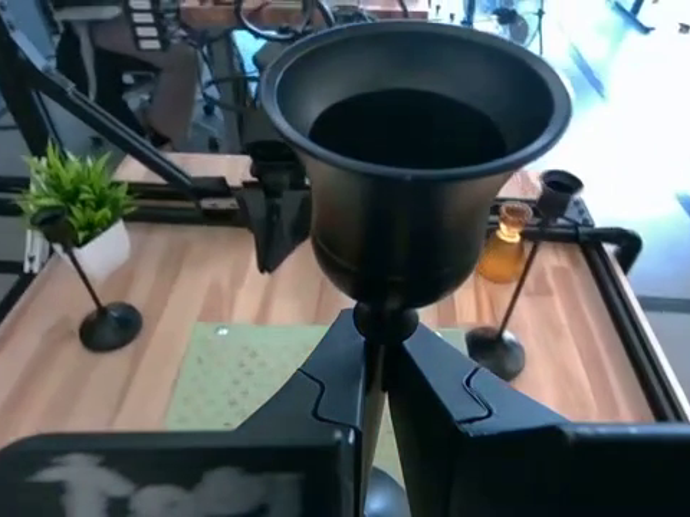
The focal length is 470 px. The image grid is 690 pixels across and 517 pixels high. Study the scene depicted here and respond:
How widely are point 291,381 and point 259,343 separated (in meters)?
0.304

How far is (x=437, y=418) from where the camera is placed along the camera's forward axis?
68mm

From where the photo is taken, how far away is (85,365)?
505 mm

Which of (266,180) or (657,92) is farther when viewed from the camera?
(657,92)

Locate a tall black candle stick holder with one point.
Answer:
(416, 131)

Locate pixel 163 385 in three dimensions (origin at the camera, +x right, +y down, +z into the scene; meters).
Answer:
(-0.192, 0.134, 0.490)

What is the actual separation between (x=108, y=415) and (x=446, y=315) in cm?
38.2

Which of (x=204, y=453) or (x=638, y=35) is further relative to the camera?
(x=638, y=35)

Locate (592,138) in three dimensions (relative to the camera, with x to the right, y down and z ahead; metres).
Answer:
(1.352, -0.656, 2.557)

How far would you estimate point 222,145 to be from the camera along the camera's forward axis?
2126 mm

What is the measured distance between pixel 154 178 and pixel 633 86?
10.864 ft

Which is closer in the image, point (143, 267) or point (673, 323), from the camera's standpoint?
point (143, 267)

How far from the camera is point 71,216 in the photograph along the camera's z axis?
1.714 ft

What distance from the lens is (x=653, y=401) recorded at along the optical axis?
1.552ft

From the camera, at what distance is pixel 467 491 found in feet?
0.193

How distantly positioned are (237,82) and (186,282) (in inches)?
56.13

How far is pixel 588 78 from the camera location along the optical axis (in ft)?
10.253

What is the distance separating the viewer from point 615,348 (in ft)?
1.731
